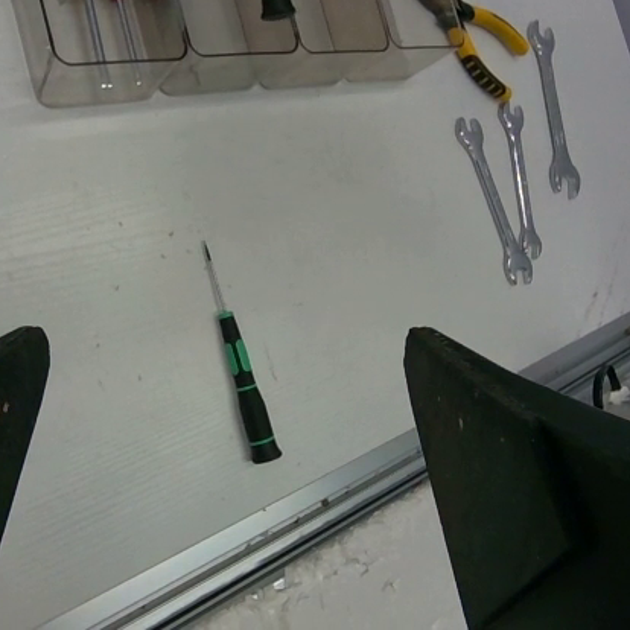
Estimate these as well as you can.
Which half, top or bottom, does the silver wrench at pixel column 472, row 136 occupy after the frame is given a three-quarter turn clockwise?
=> top
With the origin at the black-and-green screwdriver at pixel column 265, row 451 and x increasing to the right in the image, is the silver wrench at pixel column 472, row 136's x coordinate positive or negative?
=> positive
